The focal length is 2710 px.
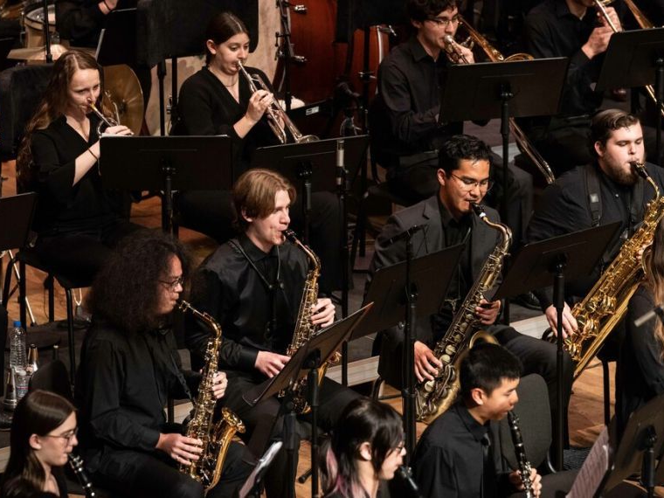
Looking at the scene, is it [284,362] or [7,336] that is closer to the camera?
[284,362]

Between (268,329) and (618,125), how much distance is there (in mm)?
2138

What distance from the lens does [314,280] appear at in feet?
33.8

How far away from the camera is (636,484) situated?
34.1 feet

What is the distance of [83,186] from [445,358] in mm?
1747

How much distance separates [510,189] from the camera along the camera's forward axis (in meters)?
13.2

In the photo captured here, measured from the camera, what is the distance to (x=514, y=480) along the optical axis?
29.5ft

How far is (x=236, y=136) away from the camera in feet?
40.0

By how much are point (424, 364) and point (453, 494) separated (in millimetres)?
1738

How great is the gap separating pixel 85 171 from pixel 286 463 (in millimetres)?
2314

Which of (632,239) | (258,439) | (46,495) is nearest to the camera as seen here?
(46,495)

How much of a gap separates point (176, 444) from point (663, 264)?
2098 mm

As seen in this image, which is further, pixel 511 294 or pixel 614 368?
pixel 614 368

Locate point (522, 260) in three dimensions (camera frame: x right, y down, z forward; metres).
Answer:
(0.67, 0.04, 9.60)

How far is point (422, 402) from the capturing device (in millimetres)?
10873

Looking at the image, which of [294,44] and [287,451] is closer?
[287,451]

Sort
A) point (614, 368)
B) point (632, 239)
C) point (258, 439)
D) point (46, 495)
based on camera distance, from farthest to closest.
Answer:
point (614, 368)
point (632, 239)
point (258, 439)
point (46, 495)

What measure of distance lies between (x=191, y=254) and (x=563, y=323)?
1.79 meters

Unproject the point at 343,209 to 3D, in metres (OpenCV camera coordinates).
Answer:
(0.05, -0.17, 11.48)

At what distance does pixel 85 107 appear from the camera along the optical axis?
11.3m

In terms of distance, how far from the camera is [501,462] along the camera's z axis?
9215mm

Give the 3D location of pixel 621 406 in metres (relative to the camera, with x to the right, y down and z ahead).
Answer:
(1.07, 0.58, 10.03)

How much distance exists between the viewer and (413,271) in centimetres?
932
